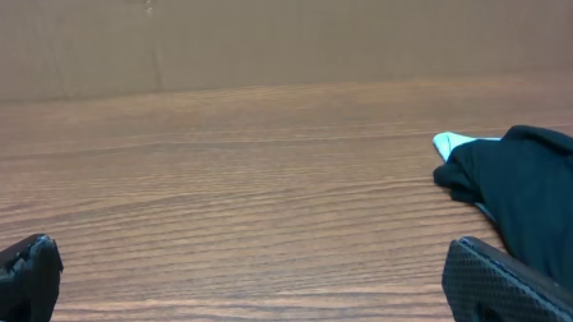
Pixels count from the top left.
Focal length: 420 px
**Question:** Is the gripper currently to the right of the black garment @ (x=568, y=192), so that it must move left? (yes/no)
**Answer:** No.

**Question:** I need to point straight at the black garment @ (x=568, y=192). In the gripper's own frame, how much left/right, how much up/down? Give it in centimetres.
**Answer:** 24.9 centimeters right and 12.5 centimeters down.

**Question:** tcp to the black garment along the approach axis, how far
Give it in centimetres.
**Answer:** 19.6 centimeters forward.

